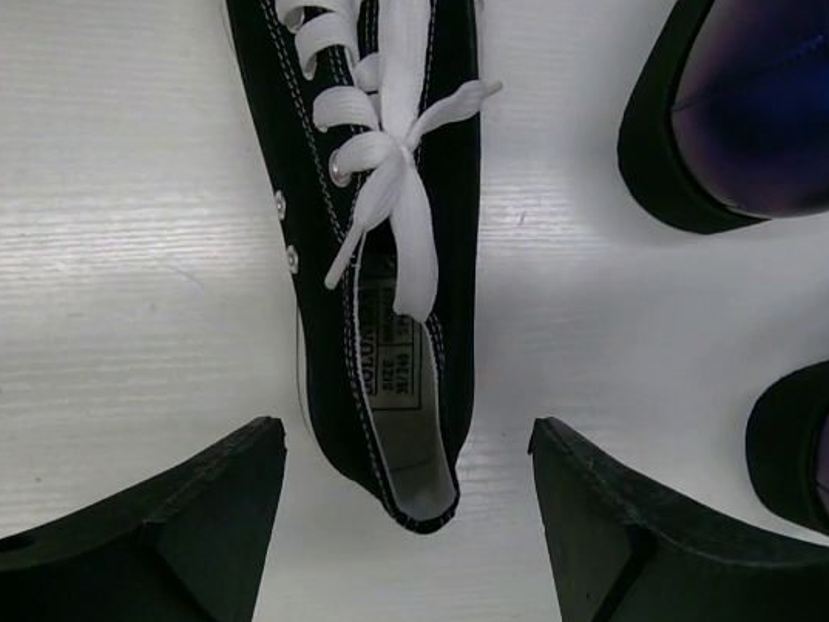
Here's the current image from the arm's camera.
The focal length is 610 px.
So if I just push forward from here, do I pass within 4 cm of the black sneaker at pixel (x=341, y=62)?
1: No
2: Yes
1
